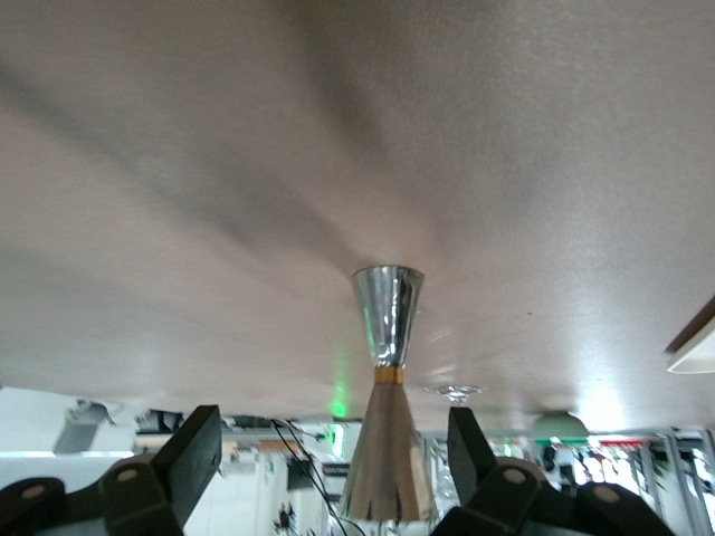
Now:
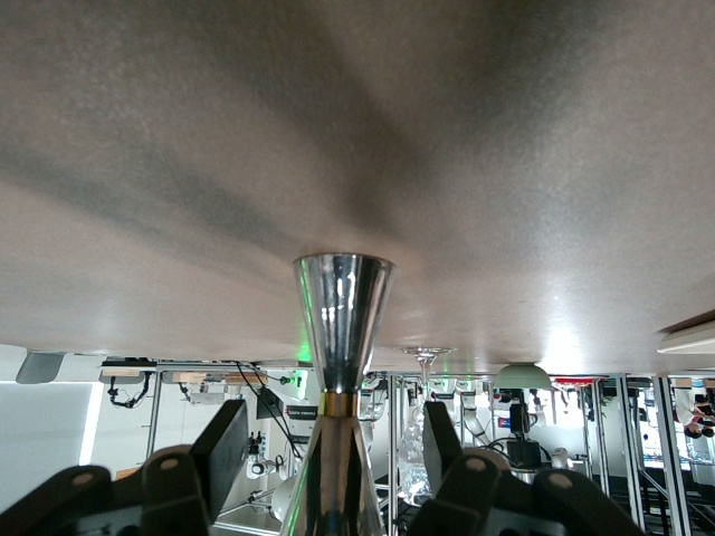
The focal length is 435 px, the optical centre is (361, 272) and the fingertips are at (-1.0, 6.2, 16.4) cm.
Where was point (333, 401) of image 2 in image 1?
[384, 378]
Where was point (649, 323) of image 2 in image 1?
[662, 331]
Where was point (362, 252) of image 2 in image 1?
[400, 264]
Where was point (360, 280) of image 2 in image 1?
[399, 285]
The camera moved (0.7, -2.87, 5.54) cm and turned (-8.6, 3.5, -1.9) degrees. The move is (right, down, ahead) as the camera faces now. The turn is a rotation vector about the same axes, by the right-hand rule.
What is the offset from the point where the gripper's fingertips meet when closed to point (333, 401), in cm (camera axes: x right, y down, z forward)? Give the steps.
Match in image 1: (384, 378)
Lens distortion: small
With the camera's turn undone = (384, 378) rotated by (8.6, -3.5, 1.9) degrees = (355, 311)
Disparity in y = 311 − 401 = -90 px
Pixels from centre = 311 − 272 = 39 px
Depth = (focal length × move down − pixels from centre × move ahead) / disparity = (435 × (-2.87) − 39 × 5.54) / (-90) = (-1248.45 − 216.06) / (-90) = -1464.51 / (-90) = 16.3 cm
Right of the camera = (x − centre x) × depth / focal length = (333 − 361) × 16.3 / 435 = -1.0 cm
Down from the camera = (y − centre y) × depth / focal length = (401 − 272) × 16.3 / 435 = 4.8 cm
Offset = (right, down, depth) − fingertips = (-1.0, 4.8, 16.3) − (-1.0, 6.2, 16.4) = (0.0, -1.4, -0.1) cm
Between the fingers? maybe
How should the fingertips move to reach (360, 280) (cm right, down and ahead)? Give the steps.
Match in image 1: (399, 285)
Lens distortion: small
With the camera's turn undone = (399, 285) rotated by (8.6, -3.5, 1.9) degrees = (373, 220)
Disparity in y = 220 − 280 = -60 px
Pixels from centre = 220 − 272 = -52 px
Depth = (focal length × move down − pixels from centre × move ahead) / disparity = (435 × (-2.87) − (-52) × 5.54) / (-60) = (-1248.45 − (-288.08)) / (-60) = -960.37 / (-60) = 16.0 cm
Right of the camera = (x − centre x) × depth / focal length = (360 − 361) × 16.0 / 435 = 0.0 cm
Down from the camera = (y − centre y) × depth / focal length = (280 − 272) × 16.0 / 435 = 0.3 cm
Offset = (right, down, depth) − fingertips = (0.0, 0.3, 16.0) − (-1.0, 6.2, 16.4) = (1.0, -5.9, -0.4) cm
Between the fingers? no
